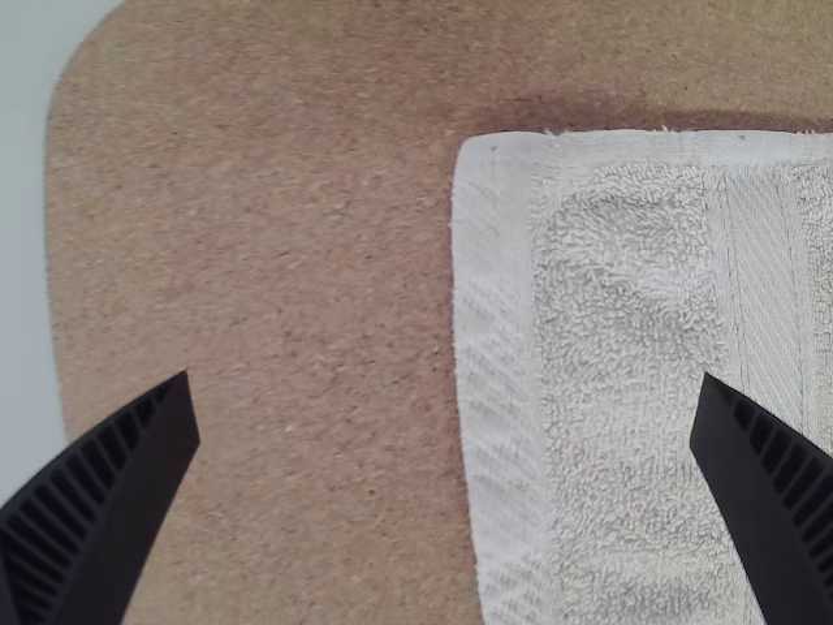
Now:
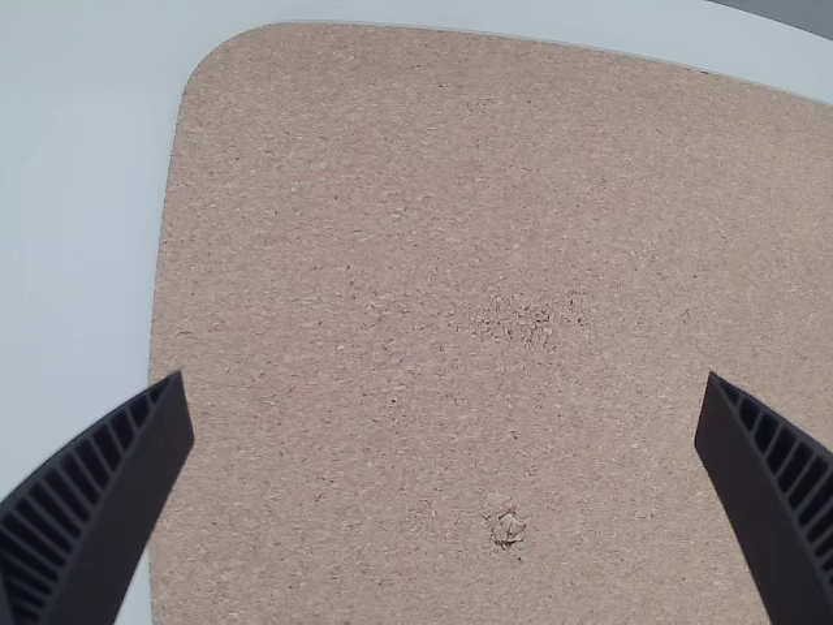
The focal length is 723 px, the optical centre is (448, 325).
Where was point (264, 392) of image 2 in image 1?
[208, 500]
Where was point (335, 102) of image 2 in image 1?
[229, 70]
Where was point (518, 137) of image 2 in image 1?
[503, 54]
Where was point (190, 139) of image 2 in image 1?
[64, 176]
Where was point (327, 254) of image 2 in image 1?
[249, 297]
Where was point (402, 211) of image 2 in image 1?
[343, 208]
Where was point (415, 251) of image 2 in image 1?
[371, 267]
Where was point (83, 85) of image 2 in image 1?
out of view
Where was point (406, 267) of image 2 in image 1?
[361, 294]
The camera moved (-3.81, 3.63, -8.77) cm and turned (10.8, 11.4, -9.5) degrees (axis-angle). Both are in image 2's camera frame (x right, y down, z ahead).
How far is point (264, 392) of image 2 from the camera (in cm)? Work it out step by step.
Match in image 1: (208, 500)
Lens distortion: too large to triangulate
Depth: about 22.5 cm
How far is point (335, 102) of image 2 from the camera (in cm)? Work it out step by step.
Match in image 1: (229, 70)
Lens distortion: too large to triangulate
Depth: about 25.0 cm
